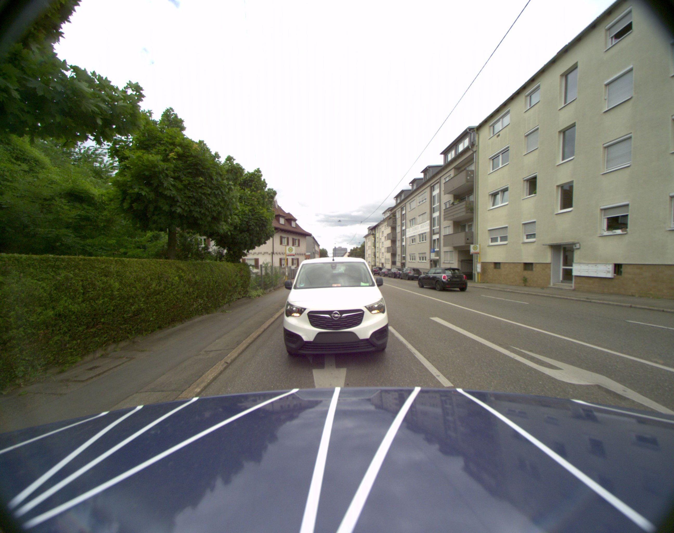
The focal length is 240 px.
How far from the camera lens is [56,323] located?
3.15 m

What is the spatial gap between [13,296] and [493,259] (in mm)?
22850

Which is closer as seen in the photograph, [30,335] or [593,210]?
[30,335]

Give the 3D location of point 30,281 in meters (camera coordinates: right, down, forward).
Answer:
(-3.87, 0.16, 2.98)

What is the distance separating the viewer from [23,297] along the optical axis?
2855 millimetres

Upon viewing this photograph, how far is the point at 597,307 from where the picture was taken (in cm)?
927

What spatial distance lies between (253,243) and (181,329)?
467cm

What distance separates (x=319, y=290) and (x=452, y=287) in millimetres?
9644

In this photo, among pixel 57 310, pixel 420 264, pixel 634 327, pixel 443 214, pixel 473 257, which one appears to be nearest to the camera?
pixel 57 310

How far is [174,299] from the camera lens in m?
5.51

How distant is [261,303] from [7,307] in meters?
7.93

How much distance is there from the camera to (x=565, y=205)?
1421 cm

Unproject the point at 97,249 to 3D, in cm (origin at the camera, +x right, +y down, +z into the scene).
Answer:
(-827, -68, 813)

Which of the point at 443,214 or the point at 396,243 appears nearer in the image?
the point at 443,214

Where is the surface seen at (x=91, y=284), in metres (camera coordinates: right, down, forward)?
(-3.83, 0.24, 3.67)

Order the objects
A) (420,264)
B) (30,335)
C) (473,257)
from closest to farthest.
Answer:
1. (30,335)
2. (473,257)
3. (420,264)

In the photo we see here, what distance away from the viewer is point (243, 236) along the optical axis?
31.0ft

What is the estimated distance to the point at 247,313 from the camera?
8.26 metres

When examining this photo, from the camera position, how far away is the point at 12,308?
8.98ft

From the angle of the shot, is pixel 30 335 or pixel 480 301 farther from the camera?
pixel 480 301

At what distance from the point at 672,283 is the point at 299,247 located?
32440mm

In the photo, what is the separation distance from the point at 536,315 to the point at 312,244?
5081 centimetres

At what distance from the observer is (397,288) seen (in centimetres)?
1698
